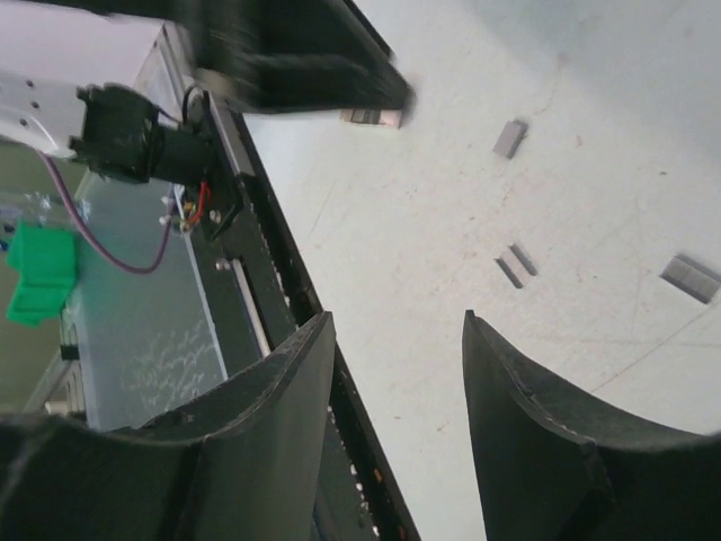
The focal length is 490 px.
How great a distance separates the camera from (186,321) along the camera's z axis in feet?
1.956

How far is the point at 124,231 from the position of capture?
0.771 meters

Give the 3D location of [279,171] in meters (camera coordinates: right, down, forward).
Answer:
(-0.081, -0.100, 0.503)

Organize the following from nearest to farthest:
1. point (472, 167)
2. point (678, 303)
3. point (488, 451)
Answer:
1. point (488, 451)
2. point (678, 303)
3. point (472, 167)

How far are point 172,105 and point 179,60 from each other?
6.6cm

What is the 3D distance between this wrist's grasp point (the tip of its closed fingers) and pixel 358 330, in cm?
25.1

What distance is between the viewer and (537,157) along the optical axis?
301 millimetres

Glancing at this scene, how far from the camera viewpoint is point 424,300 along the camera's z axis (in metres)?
0.354

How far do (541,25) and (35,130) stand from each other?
433mm

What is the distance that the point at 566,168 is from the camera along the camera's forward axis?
287 mm

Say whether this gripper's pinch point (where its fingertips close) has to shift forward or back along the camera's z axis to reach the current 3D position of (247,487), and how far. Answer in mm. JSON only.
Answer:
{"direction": "back", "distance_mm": 82}

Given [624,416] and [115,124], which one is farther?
[115,124]

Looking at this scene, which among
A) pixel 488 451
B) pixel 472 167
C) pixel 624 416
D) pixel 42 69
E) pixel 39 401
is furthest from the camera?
pixel 39 401

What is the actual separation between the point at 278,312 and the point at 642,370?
323 millimetres

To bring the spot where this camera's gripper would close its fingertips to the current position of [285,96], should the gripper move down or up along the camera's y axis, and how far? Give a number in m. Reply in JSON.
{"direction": "up", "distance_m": 0.095}

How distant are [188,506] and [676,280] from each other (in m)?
0.259

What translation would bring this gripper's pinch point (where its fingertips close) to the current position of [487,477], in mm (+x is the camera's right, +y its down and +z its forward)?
(17, 29, -44)

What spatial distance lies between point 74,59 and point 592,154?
0.781 metres

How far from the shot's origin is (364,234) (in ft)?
1.330

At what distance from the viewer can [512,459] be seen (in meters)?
0.083

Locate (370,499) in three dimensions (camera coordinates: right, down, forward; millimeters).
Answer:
(8, 175, 370)

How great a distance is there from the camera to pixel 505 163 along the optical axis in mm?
318

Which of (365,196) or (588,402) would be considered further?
(365,196)

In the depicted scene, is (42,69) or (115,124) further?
(42,69)

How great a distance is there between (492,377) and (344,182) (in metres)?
0.350

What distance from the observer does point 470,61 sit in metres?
0.347

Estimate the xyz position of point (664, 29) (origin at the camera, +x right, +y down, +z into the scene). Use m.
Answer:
(0.169, -0.134, 0.255)
